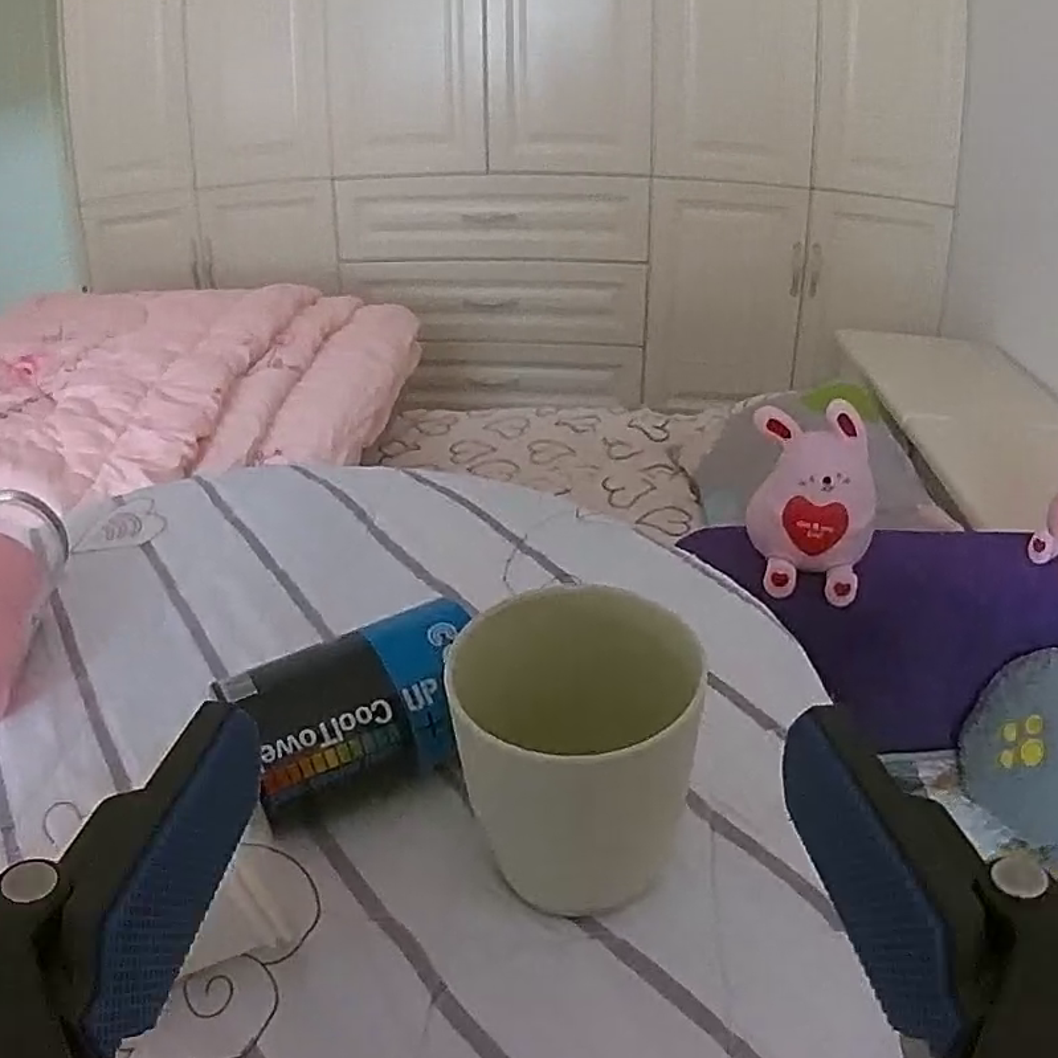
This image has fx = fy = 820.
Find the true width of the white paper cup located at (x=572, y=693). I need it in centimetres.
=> Just about 6.9 centimetres.
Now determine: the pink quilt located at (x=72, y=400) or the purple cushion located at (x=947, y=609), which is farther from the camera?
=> I'd go with the pink quilt.
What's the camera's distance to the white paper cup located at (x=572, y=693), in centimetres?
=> Maybe 28.2 centimetres.
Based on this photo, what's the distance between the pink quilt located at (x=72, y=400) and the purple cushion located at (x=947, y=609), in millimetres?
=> 1201 millimetres or so.
